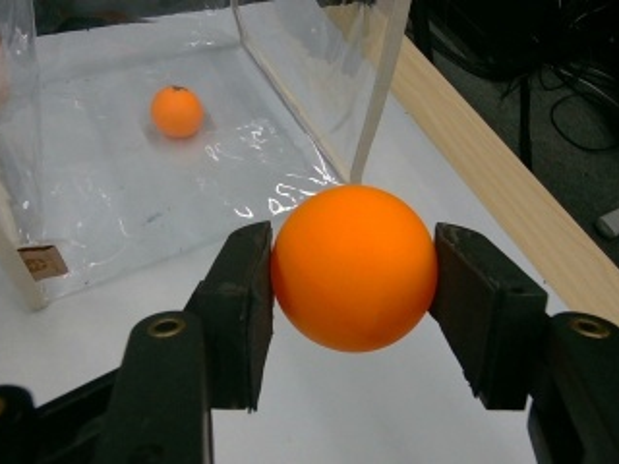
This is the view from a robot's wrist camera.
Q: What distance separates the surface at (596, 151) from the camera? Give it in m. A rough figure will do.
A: 1.38 m, roughly.
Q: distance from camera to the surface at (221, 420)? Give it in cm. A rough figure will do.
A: 25 cm, roughly.
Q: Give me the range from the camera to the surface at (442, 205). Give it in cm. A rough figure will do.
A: I'd say 36 cm.
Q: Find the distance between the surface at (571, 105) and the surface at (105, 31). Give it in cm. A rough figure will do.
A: approx 160 cm
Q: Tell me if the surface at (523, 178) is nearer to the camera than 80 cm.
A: Yes.
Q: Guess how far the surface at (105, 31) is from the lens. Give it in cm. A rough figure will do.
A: Estimated at 40 cm.
